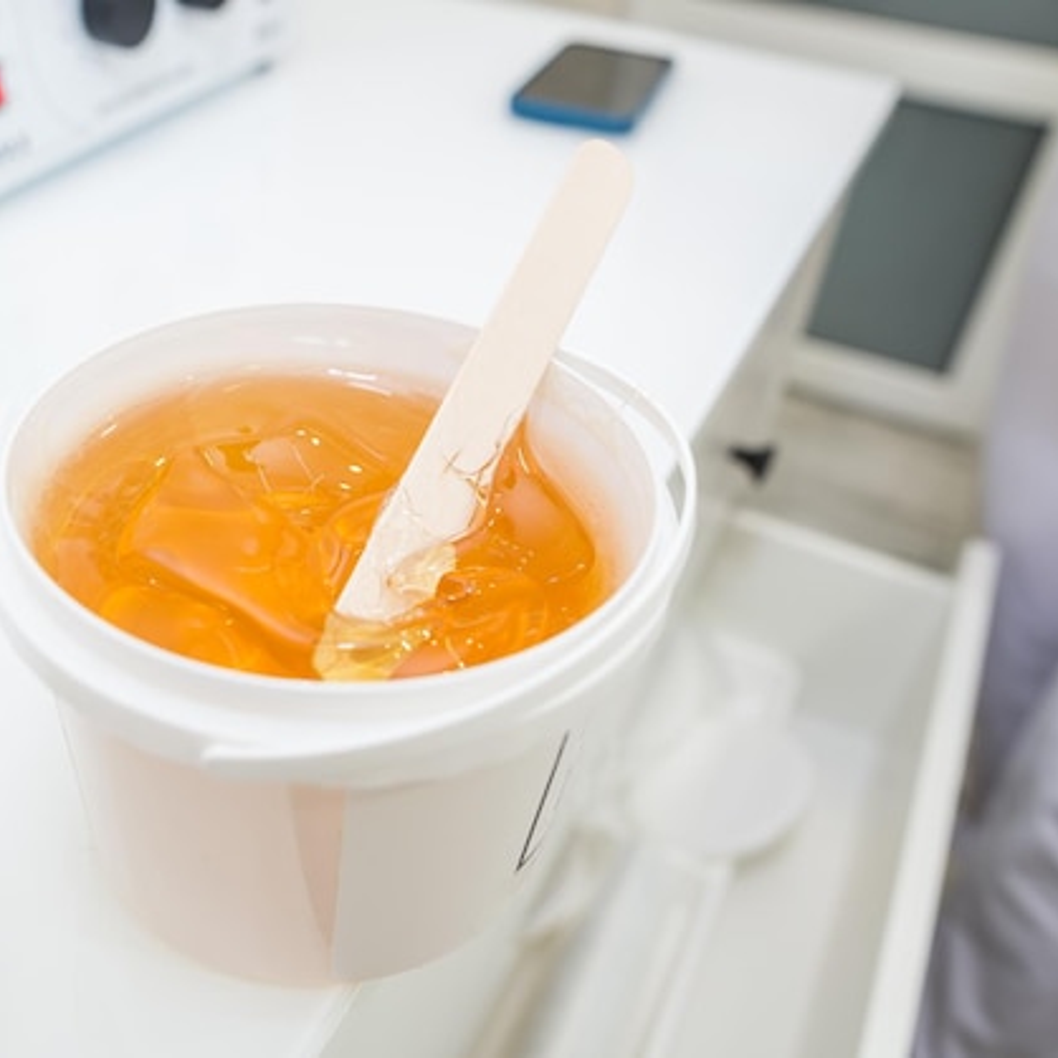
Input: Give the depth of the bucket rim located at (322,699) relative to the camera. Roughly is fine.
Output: Roughly 29 cm.
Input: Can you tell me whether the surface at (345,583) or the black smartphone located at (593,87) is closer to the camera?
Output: Should be the surface at (345,583).
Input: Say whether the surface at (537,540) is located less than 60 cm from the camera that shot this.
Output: yes
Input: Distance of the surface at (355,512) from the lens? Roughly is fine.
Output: It's roughly 36 cm from the lens.
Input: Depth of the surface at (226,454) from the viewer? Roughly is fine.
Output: It's roughly 37 cm from the lens.
